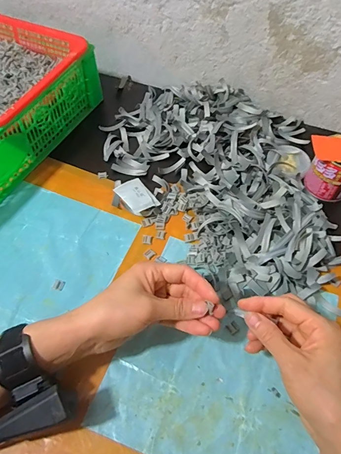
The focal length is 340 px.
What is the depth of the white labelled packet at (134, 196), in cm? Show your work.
Edges: (113, 190), (160, 204)
Actual span ≈ 7.0 cm
Span in the image = √((160 − 113)² + (204 − 190)²) = 49 px
Depth = focal length × actual span ÷ span in the image = 340 × 7.0 ÷ 49 = 48.6 cm
